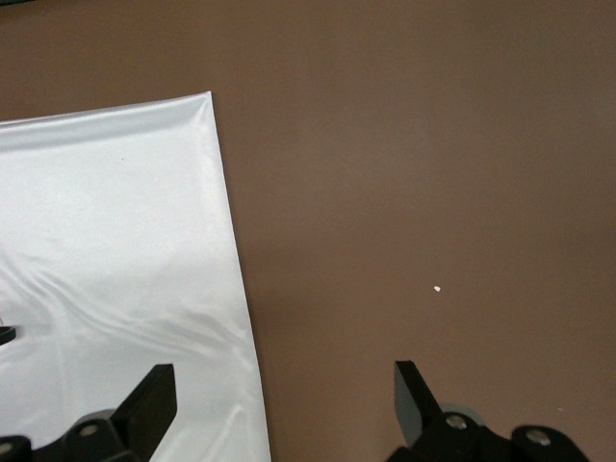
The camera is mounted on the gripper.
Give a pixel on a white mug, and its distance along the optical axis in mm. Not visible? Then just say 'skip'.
skip
I'm wondering how far the surface at (279, 273) is from the surface at (158, 168). [mm] Leave out the unit.
244
Report the depth value at the surface at (461, 269). [mm] Leave out the unit.
592
